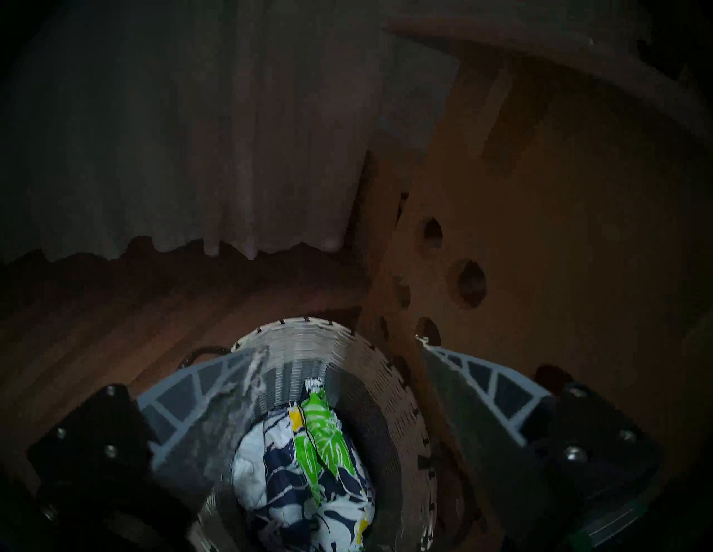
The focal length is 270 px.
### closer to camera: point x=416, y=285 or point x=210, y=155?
Point x=416, y=285 sits closer.

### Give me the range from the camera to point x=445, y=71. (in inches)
Its depth is about 33.3 inches.

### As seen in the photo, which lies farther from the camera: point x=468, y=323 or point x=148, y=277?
Point x=148, y=277.

